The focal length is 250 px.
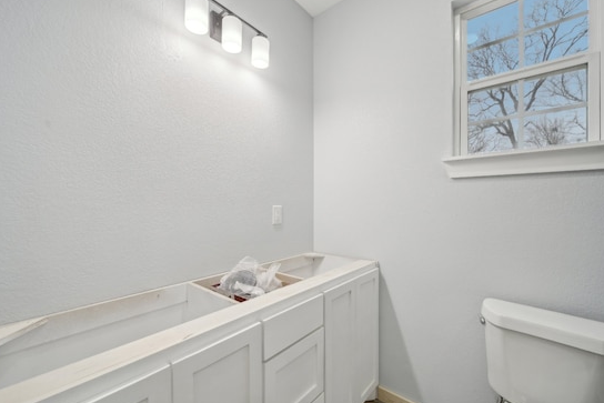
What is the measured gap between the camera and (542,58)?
3.76 feet

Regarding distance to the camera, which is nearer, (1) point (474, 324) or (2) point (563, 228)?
(2) point (563, 228)

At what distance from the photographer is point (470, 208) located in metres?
1.23

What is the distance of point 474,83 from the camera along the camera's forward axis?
1.31 meters

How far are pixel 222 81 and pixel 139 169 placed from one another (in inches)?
24.0

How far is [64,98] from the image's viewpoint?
88cm

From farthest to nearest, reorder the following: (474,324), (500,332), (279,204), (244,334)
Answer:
(279,204) → (474,324) → (500,332) → (244,334)

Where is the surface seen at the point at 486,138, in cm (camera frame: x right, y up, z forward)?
(95, 32, 127)

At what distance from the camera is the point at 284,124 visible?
5.37ft

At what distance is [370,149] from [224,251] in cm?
105

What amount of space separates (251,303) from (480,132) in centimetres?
139

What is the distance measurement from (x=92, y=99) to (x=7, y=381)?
925 mm

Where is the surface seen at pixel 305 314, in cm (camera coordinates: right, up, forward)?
(2, -45, 99)

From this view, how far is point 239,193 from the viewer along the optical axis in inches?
55.0

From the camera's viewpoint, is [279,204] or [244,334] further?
[279,204]

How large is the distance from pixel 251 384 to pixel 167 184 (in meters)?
0.84

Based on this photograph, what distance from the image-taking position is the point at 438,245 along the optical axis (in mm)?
1324

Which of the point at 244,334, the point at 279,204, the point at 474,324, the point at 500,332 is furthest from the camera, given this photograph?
the point at 279,204

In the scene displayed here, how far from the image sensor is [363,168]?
5.23 ft

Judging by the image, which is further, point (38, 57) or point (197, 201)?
point (197, 201)

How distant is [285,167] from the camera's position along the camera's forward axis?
65.0 inches

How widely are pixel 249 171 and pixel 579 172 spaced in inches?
58.4

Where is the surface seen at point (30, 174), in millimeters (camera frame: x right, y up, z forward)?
(-860, 84, 820)
